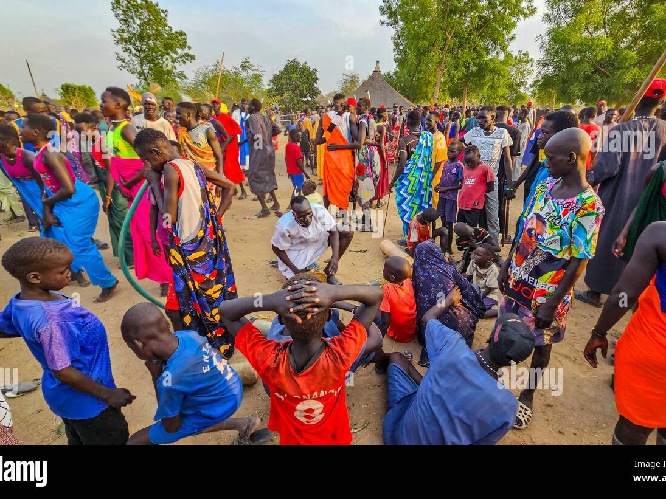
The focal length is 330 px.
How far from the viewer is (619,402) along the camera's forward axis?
1.71m

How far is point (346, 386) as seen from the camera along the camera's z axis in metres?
2.81

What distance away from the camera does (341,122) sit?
547 cm

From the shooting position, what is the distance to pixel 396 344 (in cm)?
326

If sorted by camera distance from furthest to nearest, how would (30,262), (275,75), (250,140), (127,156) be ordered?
(275,75) > (250,140) > (127,156) > (30,262)

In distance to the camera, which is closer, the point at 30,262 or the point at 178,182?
the point at 30,262

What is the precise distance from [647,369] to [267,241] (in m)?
4.96

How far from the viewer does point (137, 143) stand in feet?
8.15

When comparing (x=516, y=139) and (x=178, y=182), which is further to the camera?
(x=516, y=139)

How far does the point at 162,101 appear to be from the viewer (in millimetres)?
8034

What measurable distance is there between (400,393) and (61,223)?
12.9 feet

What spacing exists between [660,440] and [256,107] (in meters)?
7.57

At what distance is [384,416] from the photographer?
2430 mm

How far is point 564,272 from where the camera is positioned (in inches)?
77.5

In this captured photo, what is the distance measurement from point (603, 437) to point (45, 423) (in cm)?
399

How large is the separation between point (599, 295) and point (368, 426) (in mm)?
3236

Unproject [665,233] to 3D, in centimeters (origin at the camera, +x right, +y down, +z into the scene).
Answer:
(145, -7, 136)

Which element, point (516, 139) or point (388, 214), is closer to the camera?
point (516, 139)

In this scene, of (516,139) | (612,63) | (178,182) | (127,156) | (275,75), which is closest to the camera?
(178,182)

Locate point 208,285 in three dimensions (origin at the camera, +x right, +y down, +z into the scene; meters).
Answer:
(-1.04, 0.30, 2.84)

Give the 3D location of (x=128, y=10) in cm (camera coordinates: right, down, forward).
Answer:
(-1126, -1322, 1895)

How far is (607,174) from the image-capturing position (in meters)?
3.43

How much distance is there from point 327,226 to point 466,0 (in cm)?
2536
